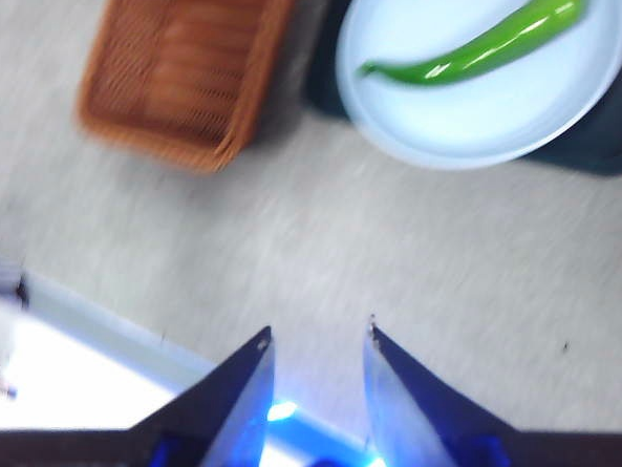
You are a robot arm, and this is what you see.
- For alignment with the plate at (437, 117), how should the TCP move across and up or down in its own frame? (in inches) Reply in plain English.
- In the gripper's frame, pointing the fingers straight at the plate at (437, 117) calls for a shift of 3.7 inches right and 1.3 inches up.
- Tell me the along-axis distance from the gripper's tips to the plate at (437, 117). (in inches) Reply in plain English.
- Depth-wise, along the approach, the plate at (437, 117) lies in front of the fingers by 10.7 inches.
